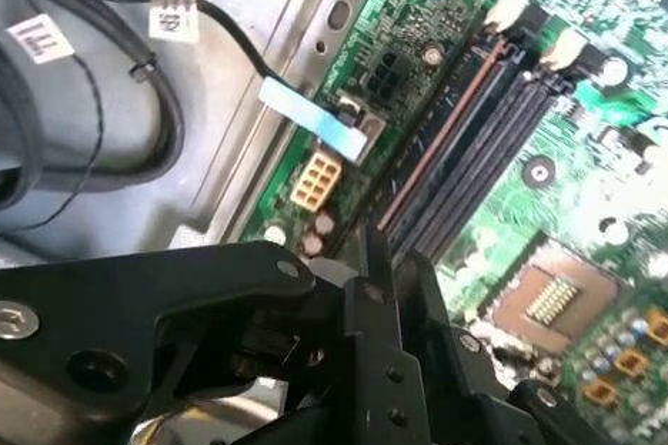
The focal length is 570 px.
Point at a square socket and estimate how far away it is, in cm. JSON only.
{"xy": [555, 298], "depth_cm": 22.3}
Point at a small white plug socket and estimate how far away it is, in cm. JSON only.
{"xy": [316, 181], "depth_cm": 18.7}
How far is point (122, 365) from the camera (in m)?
0.070
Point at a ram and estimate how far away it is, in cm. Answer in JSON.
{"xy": [426, 160], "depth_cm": 16.4}
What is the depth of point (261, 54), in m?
0.193
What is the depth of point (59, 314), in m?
0.072
